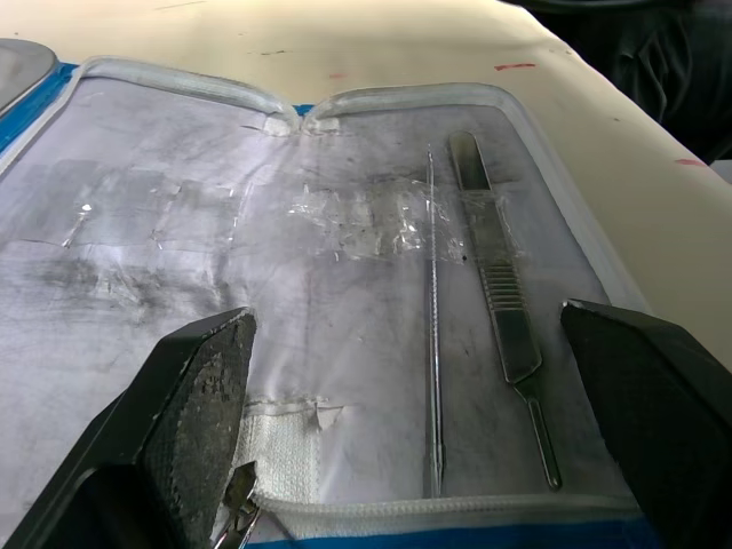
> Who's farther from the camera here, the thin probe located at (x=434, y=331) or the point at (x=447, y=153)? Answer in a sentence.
It would be the point at (x=447, y=153).
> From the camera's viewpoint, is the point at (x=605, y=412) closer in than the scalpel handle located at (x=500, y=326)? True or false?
true
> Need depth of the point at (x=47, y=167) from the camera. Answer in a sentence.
It's about 13.0 centimetres away.
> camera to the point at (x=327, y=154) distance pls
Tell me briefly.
15.5 centimetres or so.
